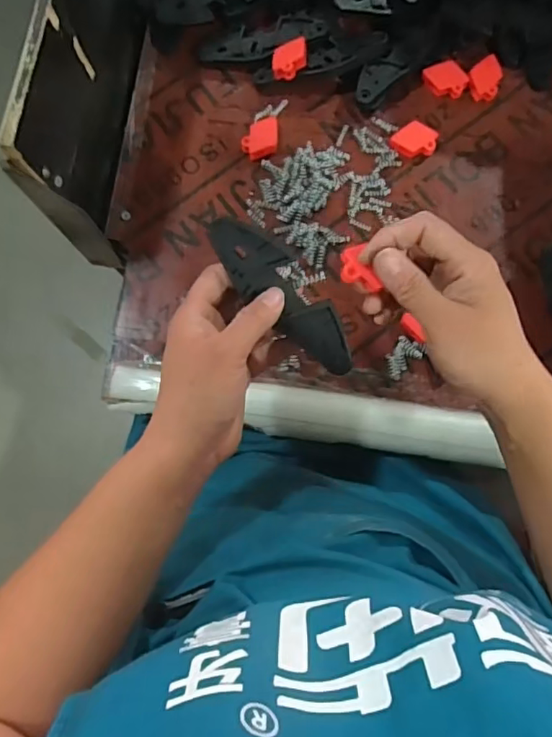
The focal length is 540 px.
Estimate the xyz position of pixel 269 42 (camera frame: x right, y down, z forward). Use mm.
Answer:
(-7, -318, 526)

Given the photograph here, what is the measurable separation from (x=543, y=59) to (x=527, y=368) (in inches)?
15.28

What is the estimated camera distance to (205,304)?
1.106ft

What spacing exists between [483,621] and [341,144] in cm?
45.4

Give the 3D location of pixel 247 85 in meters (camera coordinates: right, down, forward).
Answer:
(-0.028, -0.280, 0.533)

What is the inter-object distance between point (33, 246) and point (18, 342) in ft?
0.71

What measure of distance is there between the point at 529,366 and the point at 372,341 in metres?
0.19

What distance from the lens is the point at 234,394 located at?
317 mm

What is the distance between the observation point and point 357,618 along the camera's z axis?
0.730 feet

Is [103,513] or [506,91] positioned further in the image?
[506,91]

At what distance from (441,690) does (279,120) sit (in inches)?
19.70

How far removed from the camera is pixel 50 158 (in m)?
0.42

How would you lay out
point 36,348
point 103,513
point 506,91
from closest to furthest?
1. point 103,513
2. point 506,91
3. point 36,348

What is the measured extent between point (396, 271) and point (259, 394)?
0.637 feet

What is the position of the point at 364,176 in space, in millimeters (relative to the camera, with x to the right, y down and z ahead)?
(84, -182, 511)

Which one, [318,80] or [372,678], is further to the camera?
[318,80]

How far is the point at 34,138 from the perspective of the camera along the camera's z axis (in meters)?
0.39

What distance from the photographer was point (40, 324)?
123.8cm

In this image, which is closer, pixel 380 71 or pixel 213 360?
pixel 213 360

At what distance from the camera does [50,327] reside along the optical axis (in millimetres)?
1244

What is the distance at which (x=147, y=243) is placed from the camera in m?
0.51

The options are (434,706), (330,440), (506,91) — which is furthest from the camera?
(506,91)

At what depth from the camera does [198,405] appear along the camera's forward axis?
0.31 meters
